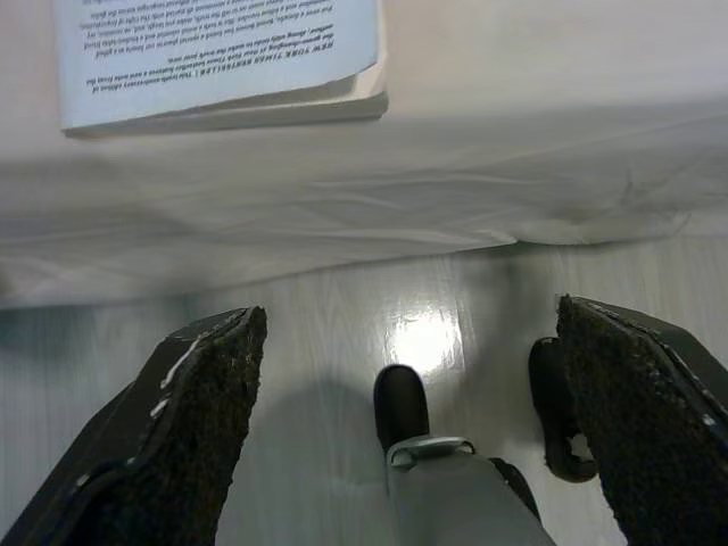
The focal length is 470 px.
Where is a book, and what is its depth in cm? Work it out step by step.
Position in the image: (217, 57)
Edges: (58, 69), (385, 51)
Size in the image = √((385 − 58)² + (69 − 51)²) = 327 px
Actual size ≈ 14.4 cm
Distance from the camera = focal length × actual size / size in the image = 470 × 14.4 / 327 = 20.7 cm
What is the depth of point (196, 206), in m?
0.26
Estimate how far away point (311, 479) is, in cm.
62.3
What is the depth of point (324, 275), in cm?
64.2
